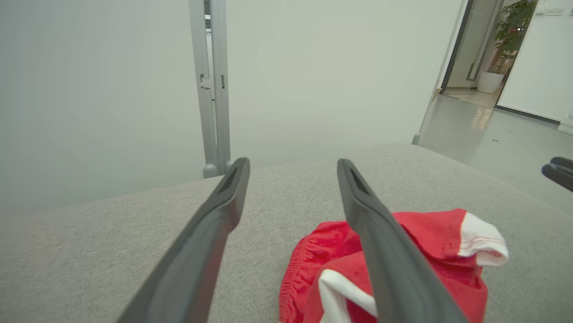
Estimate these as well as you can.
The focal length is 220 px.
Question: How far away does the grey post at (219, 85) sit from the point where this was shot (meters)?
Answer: The grey post at (219, 85) sits about 0.584 m away.

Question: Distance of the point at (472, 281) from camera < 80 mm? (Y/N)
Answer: N

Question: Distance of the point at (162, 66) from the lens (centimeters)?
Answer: The depth is 50.8 cm.

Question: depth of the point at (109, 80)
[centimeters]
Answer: I'd say 47.2 cm.

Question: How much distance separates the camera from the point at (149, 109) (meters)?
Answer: Estimated at 0.531 m.

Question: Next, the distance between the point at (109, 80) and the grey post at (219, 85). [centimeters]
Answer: Around 24.0 cm.

